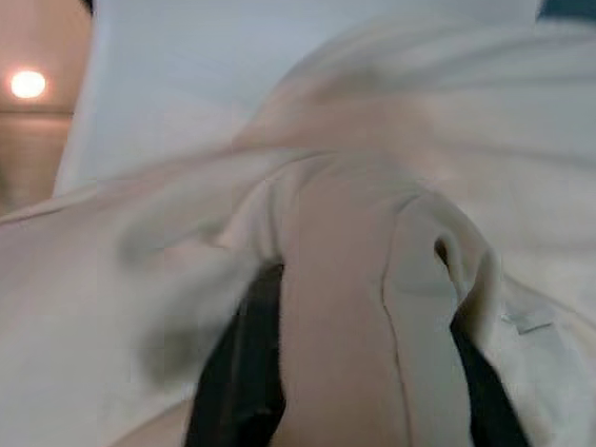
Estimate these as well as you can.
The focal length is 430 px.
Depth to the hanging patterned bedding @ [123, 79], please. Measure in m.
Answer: hanging patterned bedding not found
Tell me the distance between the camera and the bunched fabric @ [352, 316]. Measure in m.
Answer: 0.064 m
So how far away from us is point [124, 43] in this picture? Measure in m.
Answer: 0.416 m
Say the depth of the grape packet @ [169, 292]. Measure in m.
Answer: no grape packet in view
